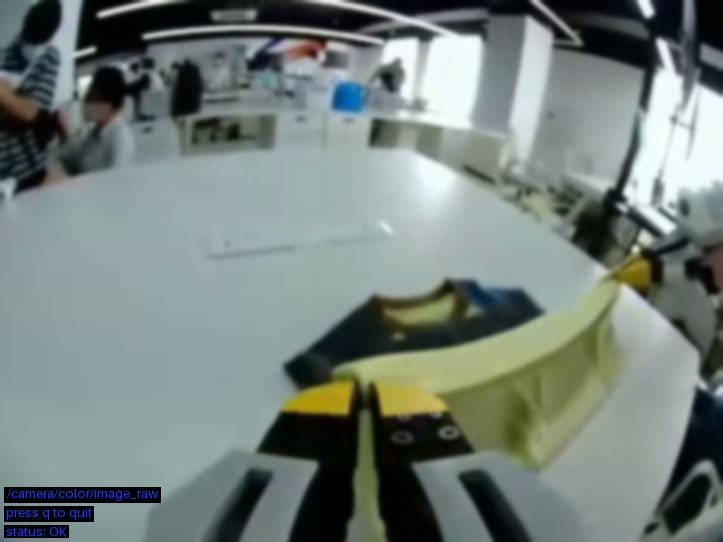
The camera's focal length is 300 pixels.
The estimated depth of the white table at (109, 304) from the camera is 0.9 ft.
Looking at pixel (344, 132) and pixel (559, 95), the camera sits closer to pixel (344, 132).
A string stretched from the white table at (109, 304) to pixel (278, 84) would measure 18.1 ft.
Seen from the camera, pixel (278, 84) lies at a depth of 14.7 ft.
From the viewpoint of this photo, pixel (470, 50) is 12.6 ft away.
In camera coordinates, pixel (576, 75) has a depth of 9.2 ft.
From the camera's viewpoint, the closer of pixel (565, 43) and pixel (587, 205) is pixel (587, 205).
